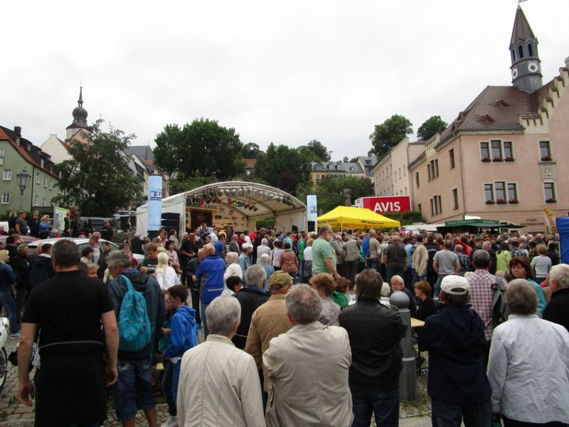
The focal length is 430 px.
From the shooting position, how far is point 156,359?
5426 millimetres

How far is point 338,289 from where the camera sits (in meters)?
5.87

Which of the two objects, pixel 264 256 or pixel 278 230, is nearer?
pixel 264 256

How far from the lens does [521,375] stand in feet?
10.3

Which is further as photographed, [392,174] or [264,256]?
[392,174]

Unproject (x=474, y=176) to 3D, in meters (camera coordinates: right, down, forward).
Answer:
(14.73, -2.90, 33.06)

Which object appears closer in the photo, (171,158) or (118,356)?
(118,356)

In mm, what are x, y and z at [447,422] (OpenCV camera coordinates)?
(1261, 1612, 3285)

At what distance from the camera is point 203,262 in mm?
7250

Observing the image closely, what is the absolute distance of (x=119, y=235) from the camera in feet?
64.5

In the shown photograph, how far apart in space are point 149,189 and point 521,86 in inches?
1463

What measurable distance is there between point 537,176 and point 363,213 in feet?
65.4

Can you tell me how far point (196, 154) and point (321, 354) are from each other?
170ft

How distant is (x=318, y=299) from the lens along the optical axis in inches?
114

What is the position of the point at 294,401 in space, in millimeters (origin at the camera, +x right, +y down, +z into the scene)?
(62, 1208, 2742)

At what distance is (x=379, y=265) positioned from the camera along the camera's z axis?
43.7 ft

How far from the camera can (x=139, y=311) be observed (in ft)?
13.3

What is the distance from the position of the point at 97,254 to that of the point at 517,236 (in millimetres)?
12176

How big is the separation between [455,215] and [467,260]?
25.6 meters

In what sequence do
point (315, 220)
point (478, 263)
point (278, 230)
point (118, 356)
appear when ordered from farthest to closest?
1. point (278, 230)
2. point (315, 220)
3. point (478, 263)
4. point (118, 356)

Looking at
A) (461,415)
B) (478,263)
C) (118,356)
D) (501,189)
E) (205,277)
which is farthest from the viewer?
(501,189)

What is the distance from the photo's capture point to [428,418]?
190 inches

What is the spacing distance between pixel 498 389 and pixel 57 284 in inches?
134
